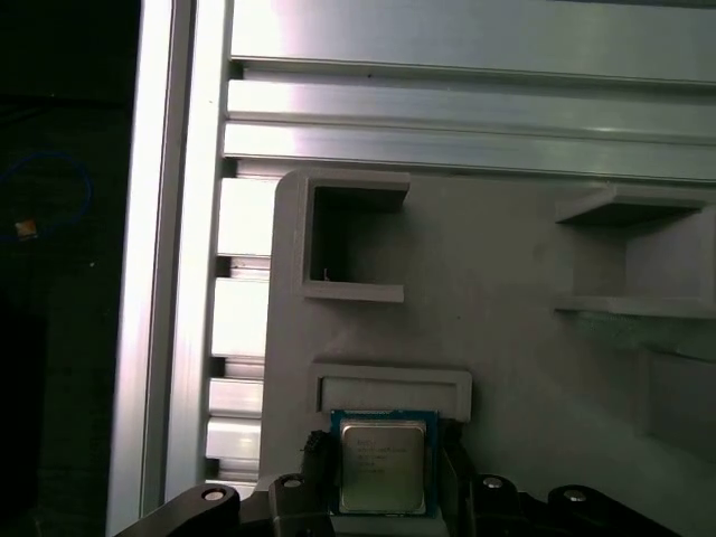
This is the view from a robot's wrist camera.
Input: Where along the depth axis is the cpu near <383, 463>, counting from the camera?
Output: About 0.151 m.
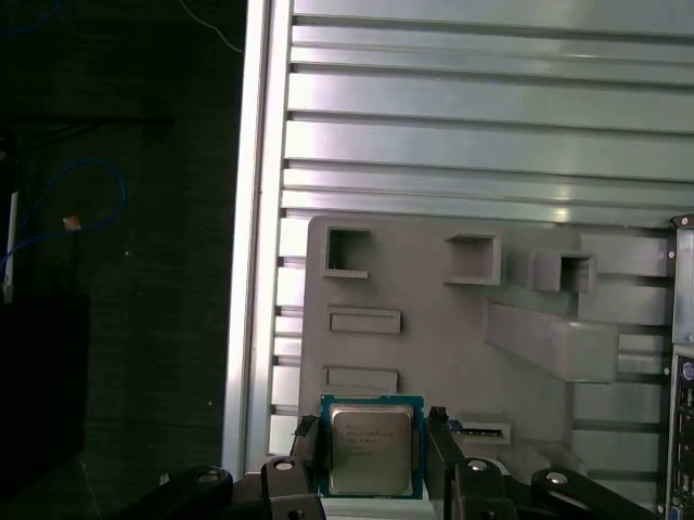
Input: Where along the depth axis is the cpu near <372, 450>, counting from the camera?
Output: About 0.151 m.
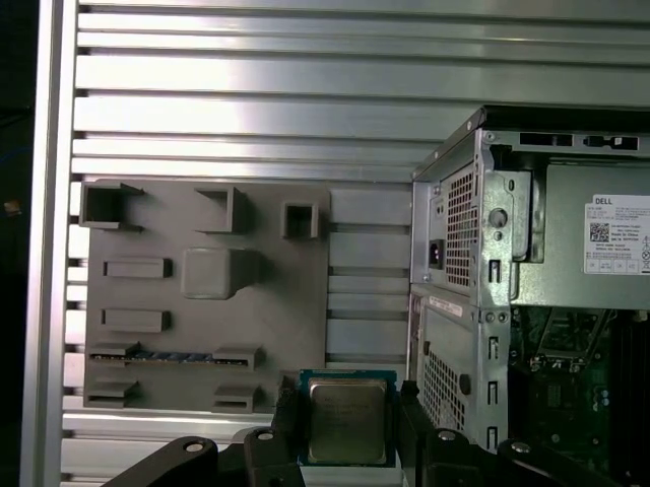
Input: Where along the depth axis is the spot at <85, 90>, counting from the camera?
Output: About 0.379 m.
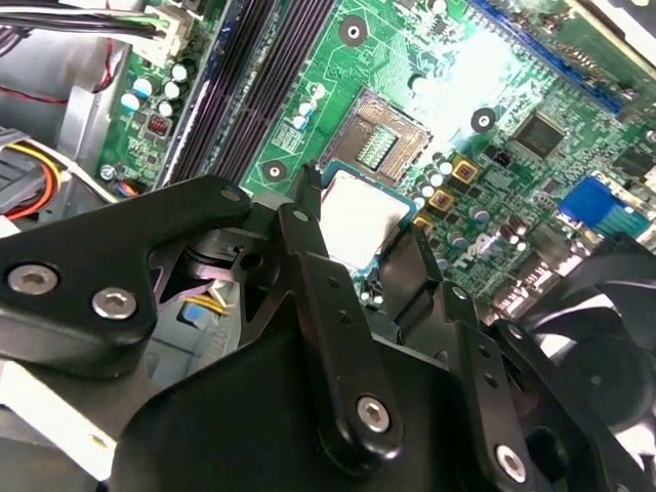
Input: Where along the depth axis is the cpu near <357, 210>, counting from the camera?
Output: About 0.152 m.
